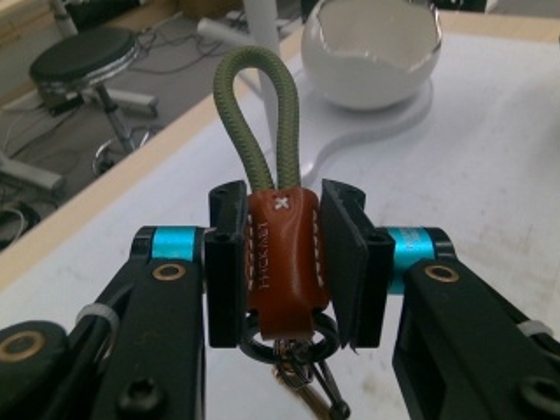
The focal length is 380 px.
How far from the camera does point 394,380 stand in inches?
9.35

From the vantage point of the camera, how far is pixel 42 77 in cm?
95.3

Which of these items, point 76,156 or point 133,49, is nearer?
point 133,49

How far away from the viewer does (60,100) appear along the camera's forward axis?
1865 millimetres

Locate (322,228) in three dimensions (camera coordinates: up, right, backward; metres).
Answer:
(-0.005, 0.012, -0.108)

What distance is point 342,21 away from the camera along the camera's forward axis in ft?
1.297

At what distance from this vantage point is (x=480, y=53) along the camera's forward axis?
19.33 inches

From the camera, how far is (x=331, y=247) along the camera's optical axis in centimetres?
9.9

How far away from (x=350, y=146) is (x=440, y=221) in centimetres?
12.2

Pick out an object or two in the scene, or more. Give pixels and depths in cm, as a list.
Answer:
- brown leather key fob (282, 263): 9.7 cm

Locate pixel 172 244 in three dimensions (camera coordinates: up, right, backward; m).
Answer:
(-0.008, -0.026, -0.089)

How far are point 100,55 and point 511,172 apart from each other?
1.006m

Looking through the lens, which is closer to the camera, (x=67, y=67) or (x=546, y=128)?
(x=546, y=128)

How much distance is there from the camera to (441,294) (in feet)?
0.229

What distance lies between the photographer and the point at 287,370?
10.0cm

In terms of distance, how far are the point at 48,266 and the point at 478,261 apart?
36.2cm

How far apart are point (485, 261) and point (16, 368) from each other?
30.3 cm

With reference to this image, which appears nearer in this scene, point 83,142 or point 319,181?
point 319,181
